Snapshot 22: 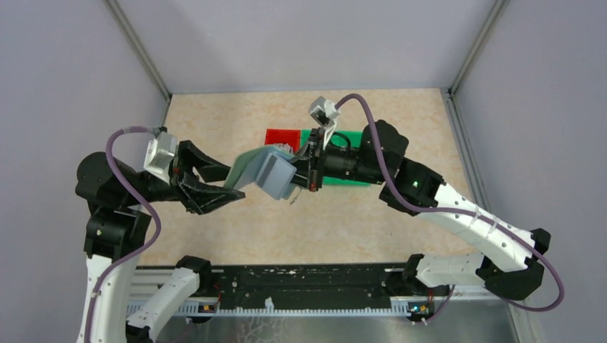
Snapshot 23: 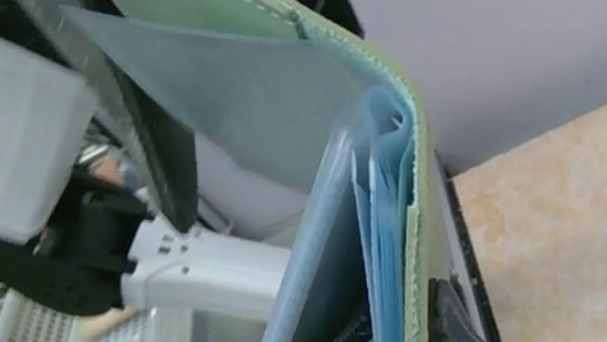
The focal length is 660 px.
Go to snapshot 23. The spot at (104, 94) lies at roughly 20 cm from the camera.
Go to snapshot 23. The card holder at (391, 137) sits 11 cm from the camera.
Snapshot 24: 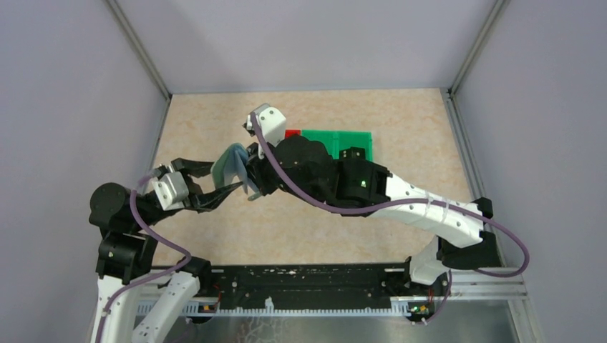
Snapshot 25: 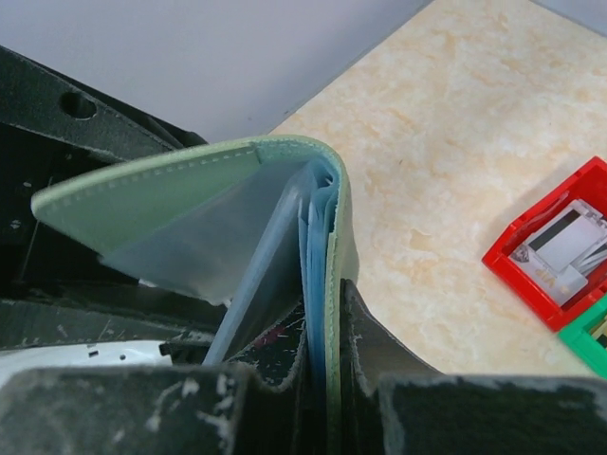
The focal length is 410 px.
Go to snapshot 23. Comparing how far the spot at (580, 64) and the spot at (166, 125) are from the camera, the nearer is the spot at (166, 125).
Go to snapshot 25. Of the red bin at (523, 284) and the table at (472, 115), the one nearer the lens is the red bin.
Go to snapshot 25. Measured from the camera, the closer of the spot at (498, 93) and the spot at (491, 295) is the spot at (491, 295).
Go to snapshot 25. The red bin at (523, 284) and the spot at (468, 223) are 12 cm apart.
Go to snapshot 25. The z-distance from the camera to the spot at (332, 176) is 11 cm.
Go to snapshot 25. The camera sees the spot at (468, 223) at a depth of 55 cm.
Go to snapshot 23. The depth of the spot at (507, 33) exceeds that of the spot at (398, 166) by 62 cm.
